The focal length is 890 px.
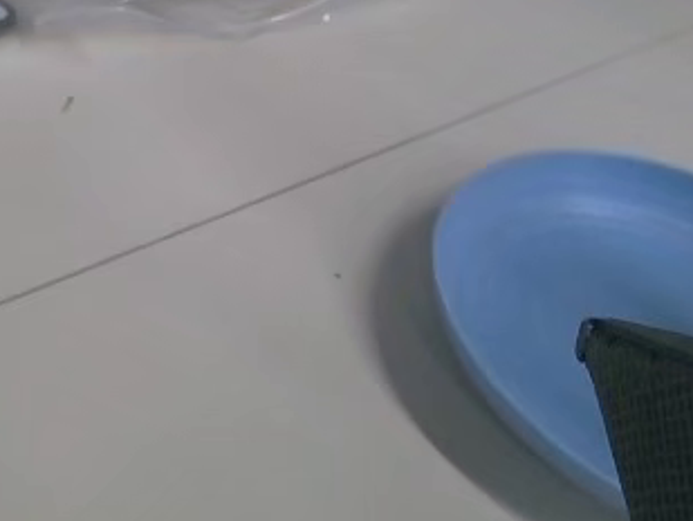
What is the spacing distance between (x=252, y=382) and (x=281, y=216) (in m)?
0.090

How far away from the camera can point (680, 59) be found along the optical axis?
576 millimetres

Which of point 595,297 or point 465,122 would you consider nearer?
point 595,297

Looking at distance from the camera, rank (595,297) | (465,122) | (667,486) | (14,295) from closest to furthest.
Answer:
(667,486) < (14,295) < (595,297) < (465,122)

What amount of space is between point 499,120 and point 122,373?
25.8 cm

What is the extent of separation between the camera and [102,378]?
0.276 metres

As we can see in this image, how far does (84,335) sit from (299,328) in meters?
0.075

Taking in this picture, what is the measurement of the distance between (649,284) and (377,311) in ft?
0.388

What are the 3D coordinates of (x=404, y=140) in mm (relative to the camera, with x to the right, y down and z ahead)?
(26, -56, 426)

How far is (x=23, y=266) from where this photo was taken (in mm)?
304

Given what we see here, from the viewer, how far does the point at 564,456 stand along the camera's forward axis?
26.8 centimetres

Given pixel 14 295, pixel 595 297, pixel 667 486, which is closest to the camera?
pixel 667 486

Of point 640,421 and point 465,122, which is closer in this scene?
point 640,421

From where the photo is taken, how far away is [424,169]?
0.410 metres

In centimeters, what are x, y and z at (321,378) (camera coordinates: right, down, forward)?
(-0.9, 3.9, 29.9)

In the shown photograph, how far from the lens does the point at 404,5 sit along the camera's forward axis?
21.15 inches

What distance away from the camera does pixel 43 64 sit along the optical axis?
40.3 cm

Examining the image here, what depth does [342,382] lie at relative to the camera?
0.982 ft

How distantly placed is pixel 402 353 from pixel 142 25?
0.236m

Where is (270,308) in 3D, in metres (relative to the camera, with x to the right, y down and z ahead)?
(-0.028, 0.017, 0.317)

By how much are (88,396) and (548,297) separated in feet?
0.584

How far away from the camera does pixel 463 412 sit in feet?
0.996
